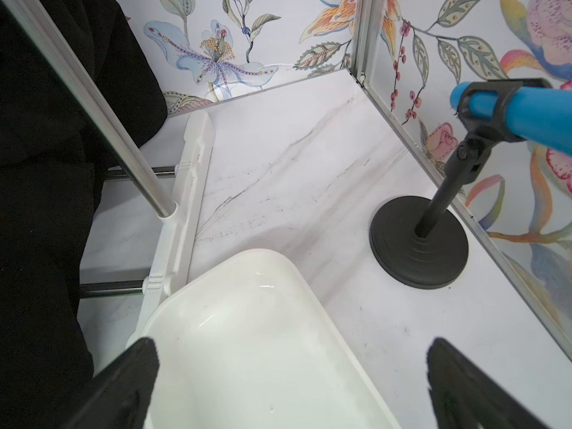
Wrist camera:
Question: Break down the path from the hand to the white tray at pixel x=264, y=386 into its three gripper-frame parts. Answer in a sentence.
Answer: My fingers reach the white tray once I move 27mm to the left, 192mm down and 106mm forward.

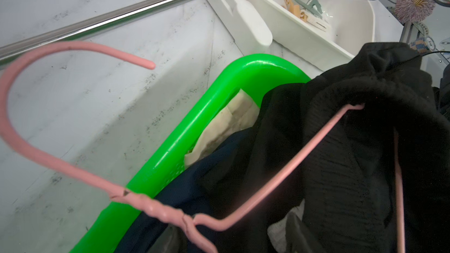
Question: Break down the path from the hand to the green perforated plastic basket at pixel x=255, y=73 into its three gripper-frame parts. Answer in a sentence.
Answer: My fingers reach the green perforated plastic basket once I move 18mm to the right, 43mm up and 124mm forward.

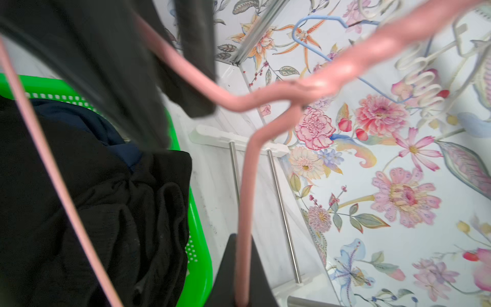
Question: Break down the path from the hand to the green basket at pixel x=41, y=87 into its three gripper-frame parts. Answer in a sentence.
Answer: My fingers reach the green basket once I move 286mm to the left, 49mm up and 189mm forward.

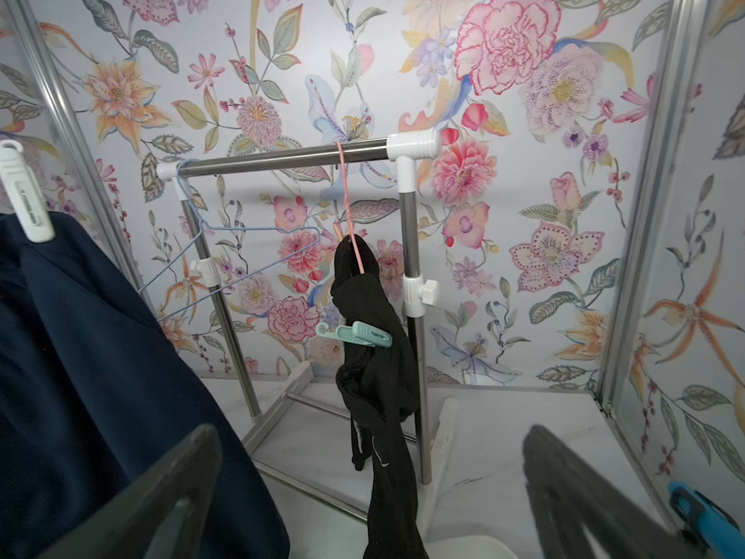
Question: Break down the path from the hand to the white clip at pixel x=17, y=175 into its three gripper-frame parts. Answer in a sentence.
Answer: My fingers reach the white clip at pixel x=17, y=175 once I move 234mm to the left, 47mm up and 145mm forward.

